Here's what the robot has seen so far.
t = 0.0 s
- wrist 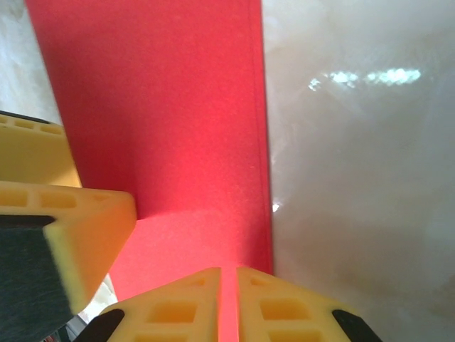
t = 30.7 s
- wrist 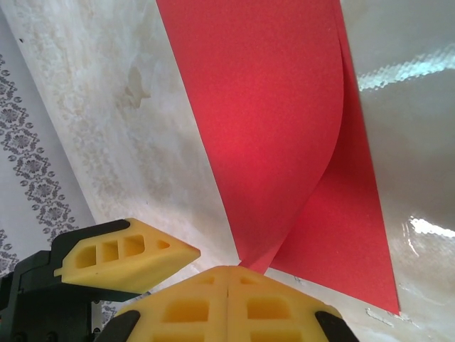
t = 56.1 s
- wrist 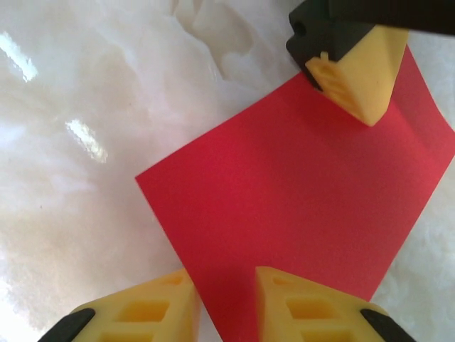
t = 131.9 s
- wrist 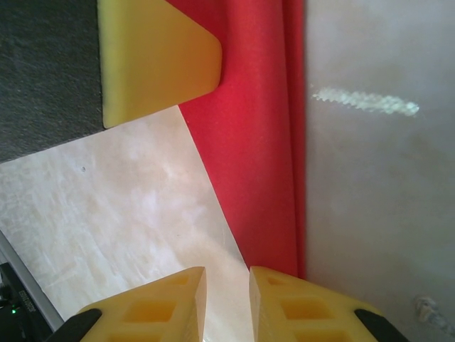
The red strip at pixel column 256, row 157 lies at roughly nine centimetres from the camera.
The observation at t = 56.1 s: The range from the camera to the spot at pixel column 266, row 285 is eight centimetres.
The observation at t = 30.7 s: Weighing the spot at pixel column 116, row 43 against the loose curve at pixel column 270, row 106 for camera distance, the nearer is the loose curve at pixel column 270, row 106.
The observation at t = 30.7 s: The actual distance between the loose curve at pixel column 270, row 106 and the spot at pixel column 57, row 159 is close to sixty-eight centimetres.
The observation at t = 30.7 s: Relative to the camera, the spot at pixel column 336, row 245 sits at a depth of twelve centimetres.
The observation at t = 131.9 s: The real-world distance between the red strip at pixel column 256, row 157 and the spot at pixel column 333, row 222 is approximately three centimetres.
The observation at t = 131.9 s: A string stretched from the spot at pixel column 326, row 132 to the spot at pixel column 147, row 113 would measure four centimetres.
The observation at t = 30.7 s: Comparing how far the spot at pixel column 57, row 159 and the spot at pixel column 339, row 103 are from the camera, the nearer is the spot at pixel column 339, row 103.
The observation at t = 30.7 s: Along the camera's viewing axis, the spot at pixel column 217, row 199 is eighteen centimetres out.
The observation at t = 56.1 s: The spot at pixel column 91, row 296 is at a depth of eleven centimetres.
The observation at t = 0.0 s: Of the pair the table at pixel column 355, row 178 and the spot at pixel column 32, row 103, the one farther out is the spot at pixel column 32, row 103.
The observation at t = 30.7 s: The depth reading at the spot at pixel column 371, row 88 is eight centimetres.
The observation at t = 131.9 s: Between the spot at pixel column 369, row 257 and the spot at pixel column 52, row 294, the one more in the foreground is the spot at pixel column 369, row 257.
